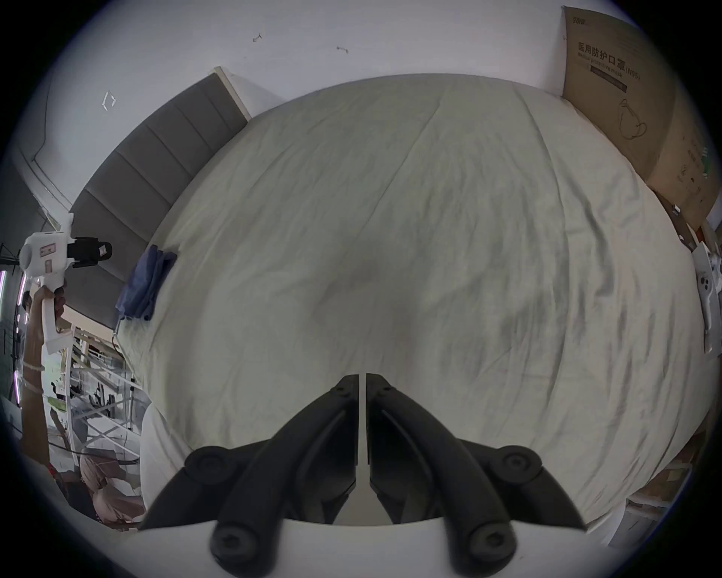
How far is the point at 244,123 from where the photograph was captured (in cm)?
75.1

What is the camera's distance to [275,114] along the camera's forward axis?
615 mm

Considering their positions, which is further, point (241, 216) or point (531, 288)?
point (241, 216)

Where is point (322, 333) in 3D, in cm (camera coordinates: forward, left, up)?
(18.8, 3.5, -4.0)

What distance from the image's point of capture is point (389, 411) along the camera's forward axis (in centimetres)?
7.3

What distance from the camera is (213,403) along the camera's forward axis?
0.18 m

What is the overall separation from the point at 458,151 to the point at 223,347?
40.4 centimetres

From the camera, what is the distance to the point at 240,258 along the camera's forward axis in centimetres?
26.2

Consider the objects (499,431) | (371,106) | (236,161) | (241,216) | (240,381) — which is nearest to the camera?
(499,431)

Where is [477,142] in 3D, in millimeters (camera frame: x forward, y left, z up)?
(249, -183, 229)

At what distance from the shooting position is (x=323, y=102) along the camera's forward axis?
1.679 ft

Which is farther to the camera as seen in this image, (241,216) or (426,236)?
(241,216)

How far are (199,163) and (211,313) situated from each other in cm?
80.7

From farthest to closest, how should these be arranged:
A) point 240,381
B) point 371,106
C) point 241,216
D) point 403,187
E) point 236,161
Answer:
point 236,161
point 371,106
point 241,216
point 403,187
point 240,381

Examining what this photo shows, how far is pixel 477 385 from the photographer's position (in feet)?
0.45

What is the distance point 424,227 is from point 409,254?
3.7cm

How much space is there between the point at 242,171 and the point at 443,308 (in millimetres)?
504

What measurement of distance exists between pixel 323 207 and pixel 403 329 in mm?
181

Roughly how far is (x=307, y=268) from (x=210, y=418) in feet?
0.69

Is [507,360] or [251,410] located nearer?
[507,360]

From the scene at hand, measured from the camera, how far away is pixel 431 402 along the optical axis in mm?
142

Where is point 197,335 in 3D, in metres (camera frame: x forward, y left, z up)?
(0.228, 0.219, -0.062)

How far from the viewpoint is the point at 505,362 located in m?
0.14
